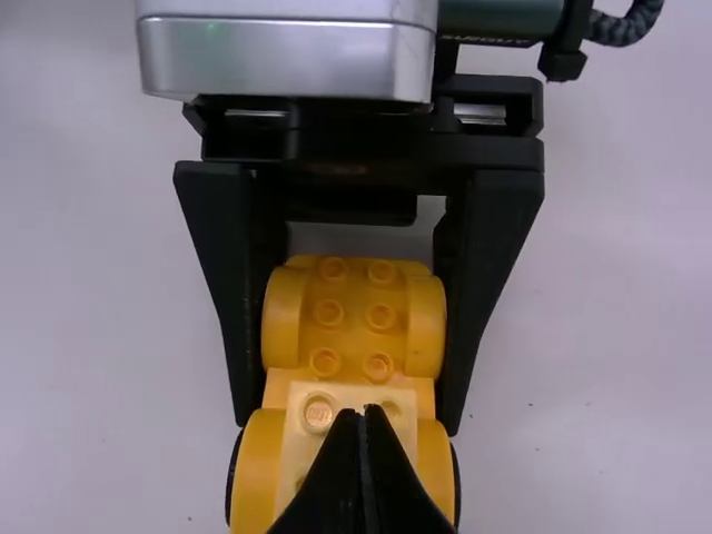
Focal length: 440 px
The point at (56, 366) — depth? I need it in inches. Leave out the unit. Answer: 5.9
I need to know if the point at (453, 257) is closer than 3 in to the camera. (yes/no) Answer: no
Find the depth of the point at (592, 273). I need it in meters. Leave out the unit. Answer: 0.180
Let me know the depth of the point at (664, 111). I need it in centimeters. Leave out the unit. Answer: 23.5
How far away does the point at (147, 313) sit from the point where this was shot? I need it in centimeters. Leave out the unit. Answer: 16.3
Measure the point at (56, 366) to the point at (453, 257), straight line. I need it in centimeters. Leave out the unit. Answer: 14.0
